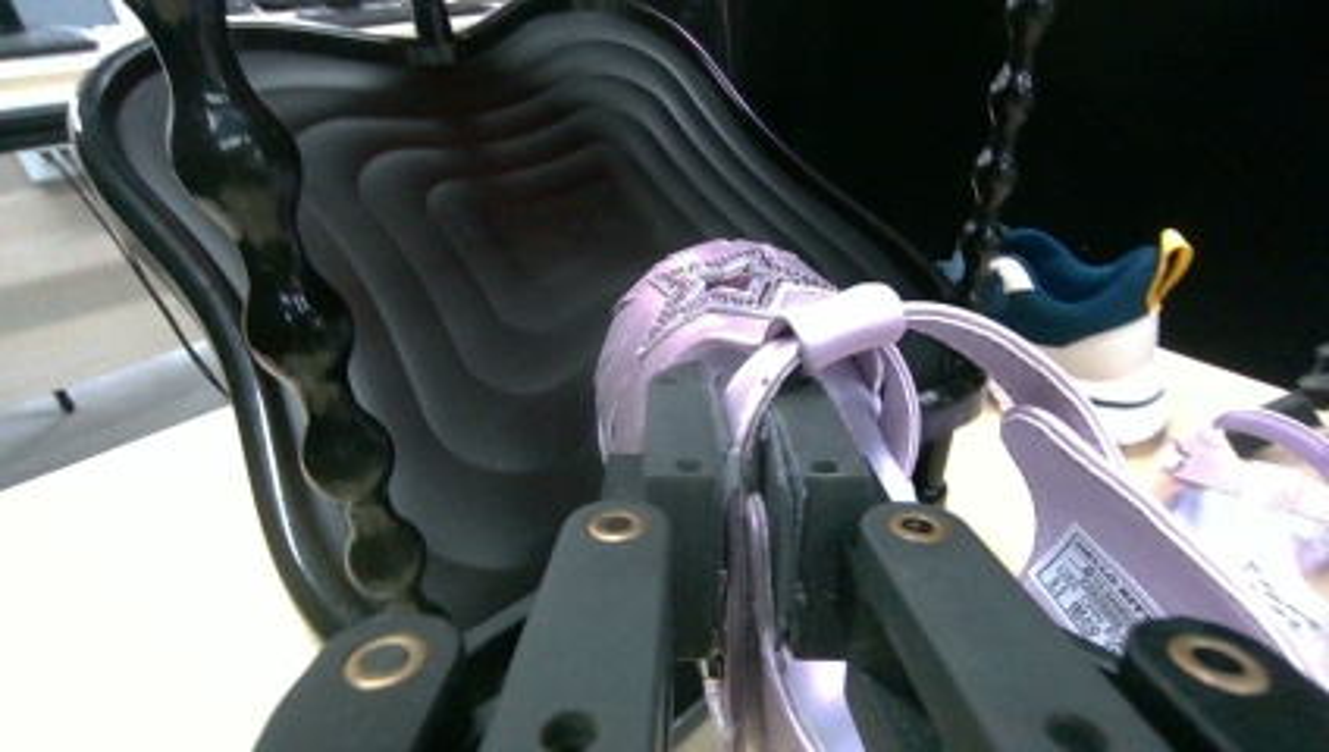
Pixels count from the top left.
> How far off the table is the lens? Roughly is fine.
26 cm
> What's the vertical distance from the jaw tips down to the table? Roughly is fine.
19 cm
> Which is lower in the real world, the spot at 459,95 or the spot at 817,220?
The spot at 817,220
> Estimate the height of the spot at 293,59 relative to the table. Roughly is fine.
21 cm
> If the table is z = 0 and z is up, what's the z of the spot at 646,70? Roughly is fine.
19 cm
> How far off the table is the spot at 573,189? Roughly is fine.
16 cm
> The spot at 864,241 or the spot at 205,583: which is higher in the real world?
The spot at 864,241
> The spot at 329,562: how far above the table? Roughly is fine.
12 cm
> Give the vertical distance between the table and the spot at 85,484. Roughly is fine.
0 cm
